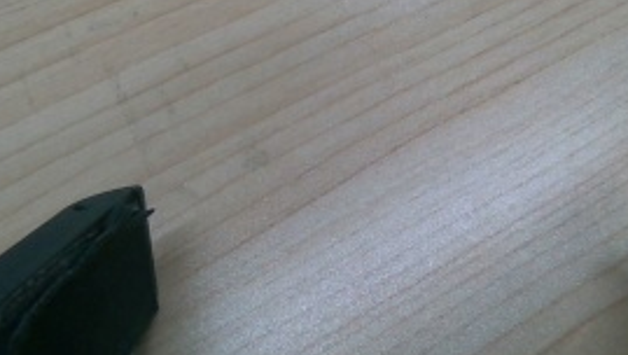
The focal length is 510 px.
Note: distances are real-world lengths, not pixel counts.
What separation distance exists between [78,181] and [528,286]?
0.312ft

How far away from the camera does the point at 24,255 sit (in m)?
0.067

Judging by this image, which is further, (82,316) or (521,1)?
(521,1)

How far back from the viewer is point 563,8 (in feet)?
0.407

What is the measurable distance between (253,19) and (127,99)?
0.119ft

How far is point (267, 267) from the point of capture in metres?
0.100

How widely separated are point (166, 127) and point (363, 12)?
56mm

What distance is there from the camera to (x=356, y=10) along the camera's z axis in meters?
0.128

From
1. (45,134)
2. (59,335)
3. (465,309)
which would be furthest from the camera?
(45,134)

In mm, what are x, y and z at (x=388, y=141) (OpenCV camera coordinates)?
(17, -8, 111)

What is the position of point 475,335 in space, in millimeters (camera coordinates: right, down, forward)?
(30, 29, 91)

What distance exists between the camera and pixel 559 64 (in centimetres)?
11.6

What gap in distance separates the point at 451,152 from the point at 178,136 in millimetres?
60

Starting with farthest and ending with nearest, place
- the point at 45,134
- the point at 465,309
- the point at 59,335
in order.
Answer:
the point at 45,134 > the point at 465,309 > the point at 59,335

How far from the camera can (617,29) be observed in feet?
0.393

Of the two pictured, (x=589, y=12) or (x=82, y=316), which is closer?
(x=82, y=316)

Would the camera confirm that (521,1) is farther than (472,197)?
Yes

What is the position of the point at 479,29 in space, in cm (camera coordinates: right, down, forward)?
(4.1, -3.7, 12.3)

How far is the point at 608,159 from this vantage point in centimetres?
10.5

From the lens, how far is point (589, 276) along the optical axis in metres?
0.094

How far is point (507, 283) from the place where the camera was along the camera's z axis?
9.5 centimetres

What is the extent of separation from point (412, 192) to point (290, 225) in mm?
26

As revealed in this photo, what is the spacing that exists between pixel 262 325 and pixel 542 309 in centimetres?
5.3
